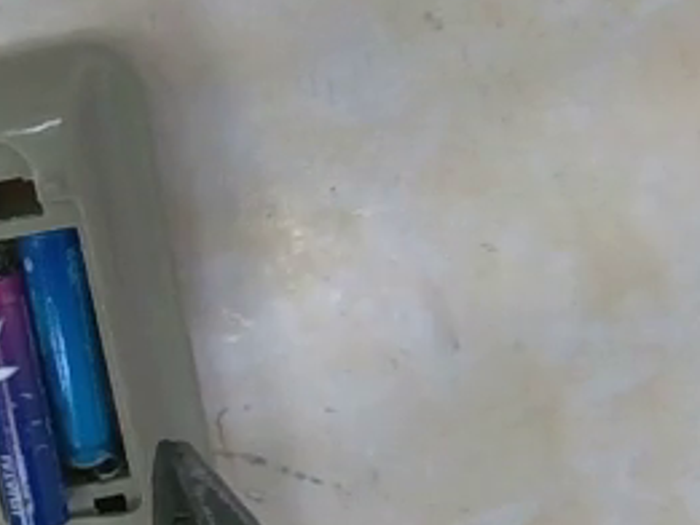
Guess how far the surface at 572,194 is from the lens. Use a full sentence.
The depth of the surface at 572,194 is 21.3cm.
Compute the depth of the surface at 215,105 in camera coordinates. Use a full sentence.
In this image, the depth of the surface at 215,105 is roughly 19.7cm.
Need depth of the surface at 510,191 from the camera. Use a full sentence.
Seen from the camera, the surface at 510,191 lies at a depth of 21.0cm.
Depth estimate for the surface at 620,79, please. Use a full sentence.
Relative to the camera, the surface at 620,79 sits at a depth of 20.8cm.
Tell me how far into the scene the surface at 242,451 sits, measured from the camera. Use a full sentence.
From where the picture was taken, the surface at 242,451 is about 21.8cm away.
